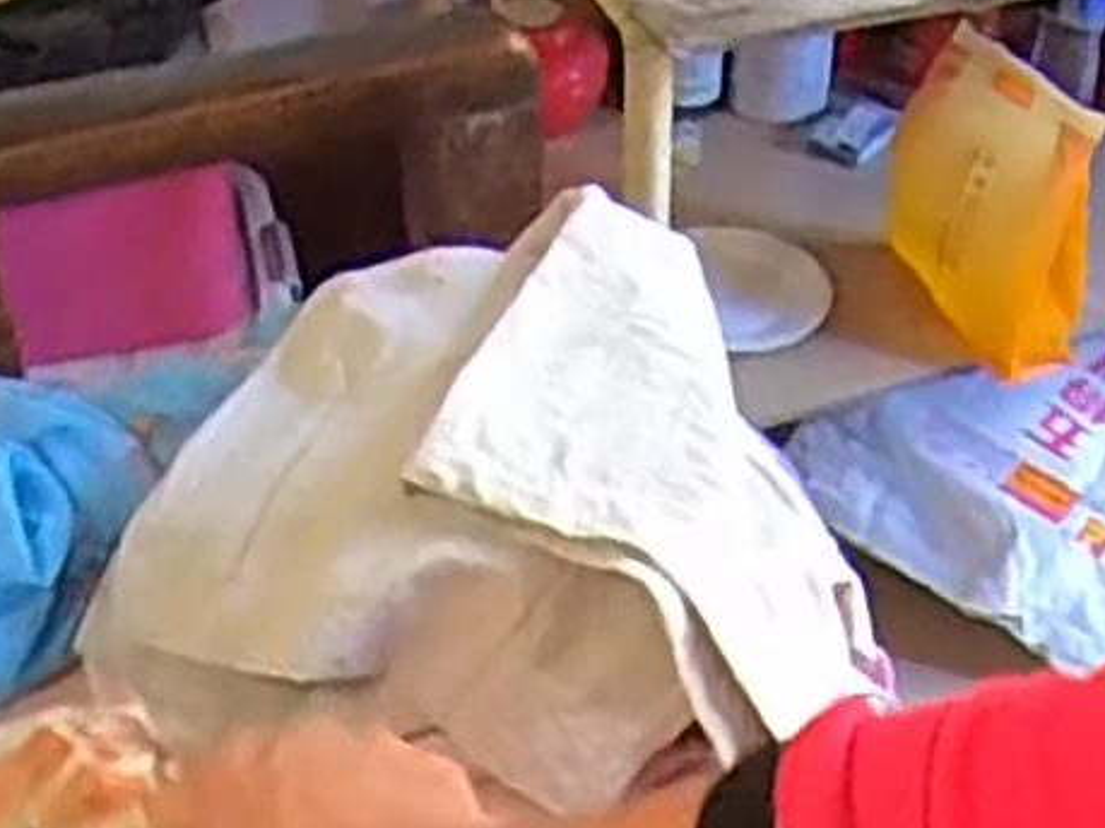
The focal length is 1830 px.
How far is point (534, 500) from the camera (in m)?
0.715
